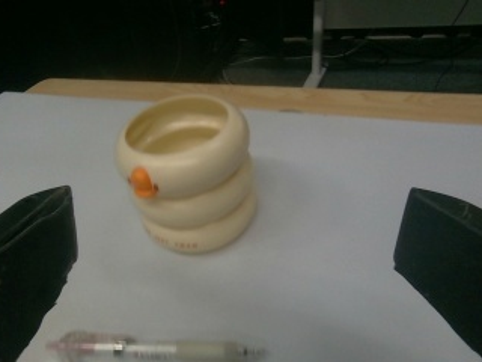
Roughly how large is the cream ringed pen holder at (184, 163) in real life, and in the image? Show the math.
Real size: about 12.5 cm
Edges: (176, 97), (194, 251)
Size in the image = sqrt((194 - 176)^2 + (251 - 97)^2) = 155 px
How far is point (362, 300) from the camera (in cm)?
21.8
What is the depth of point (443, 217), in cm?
7.3
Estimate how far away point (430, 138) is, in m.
0.322
